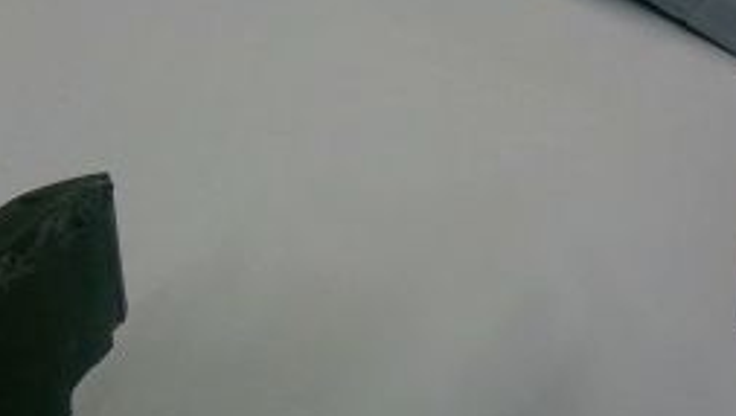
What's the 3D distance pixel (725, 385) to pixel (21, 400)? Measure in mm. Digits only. 167
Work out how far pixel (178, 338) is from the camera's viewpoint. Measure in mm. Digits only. 164
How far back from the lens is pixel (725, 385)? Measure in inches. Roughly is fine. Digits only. 7
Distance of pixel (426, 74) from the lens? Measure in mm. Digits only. 240
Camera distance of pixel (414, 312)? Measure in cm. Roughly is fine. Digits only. 17
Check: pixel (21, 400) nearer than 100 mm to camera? yep
